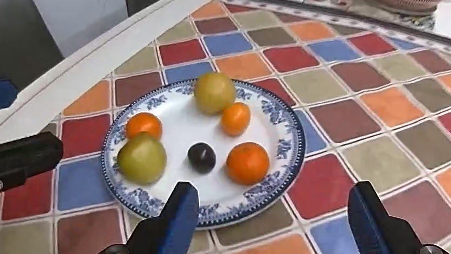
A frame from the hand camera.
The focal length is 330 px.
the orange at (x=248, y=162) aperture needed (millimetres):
39
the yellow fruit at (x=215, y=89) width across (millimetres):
45
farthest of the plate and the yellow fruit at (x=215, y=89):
yellow fruit
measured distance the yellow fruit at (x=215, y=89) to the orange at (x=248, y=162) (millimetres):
103
